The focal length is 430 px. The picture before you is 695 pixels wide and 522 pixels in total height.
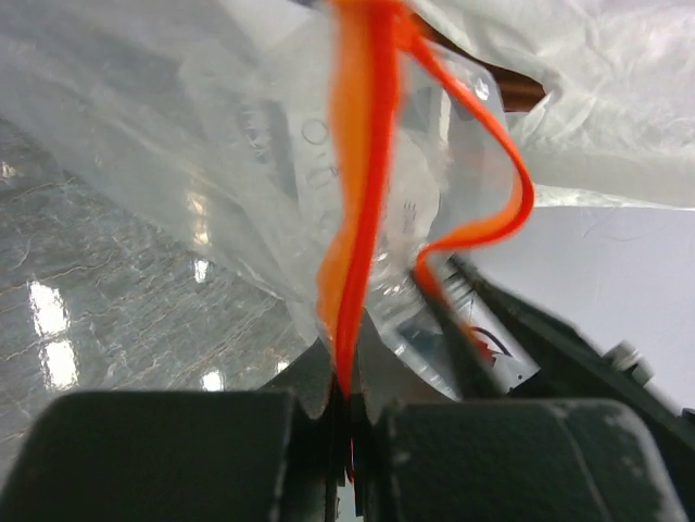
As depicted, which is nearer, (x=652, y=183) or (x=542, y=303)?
(x=652, y=183)

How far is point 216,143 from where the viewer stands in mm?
307

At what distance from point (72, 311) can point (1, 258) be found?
1.94 inches

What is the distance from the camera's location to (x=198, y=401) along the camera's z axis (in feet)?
0.112

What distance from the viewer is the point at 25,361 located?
0.241 metres

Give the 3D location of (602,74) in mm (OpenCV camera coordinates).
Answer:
(171, -130, 290)

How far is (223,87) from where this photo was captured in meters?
0.302

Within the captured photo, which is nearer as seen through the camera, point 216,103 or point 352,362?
point 352,362

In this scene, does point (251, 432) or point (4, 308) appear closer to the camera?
point (251, 432)

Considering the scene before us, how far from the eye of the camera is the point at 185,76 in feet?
0.913

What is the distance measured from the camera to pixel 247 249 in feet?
1.157

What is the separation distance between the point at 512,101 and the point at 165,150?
317 millimetres

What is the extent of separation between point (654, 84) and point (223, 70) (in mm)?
293

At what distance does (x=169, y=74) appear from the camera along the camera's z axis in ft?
0.885

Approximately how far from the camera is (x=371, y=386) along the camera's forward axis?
8.0 cm

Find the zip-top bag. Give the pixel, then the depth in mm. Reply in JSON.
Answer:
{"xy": [218, 163], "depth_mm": 312}

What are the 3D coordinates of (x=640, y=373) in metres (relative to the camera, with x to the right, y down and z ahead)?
(0.120, 0.047, 0.177)

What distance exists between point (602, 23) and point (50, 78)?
1.111 feet
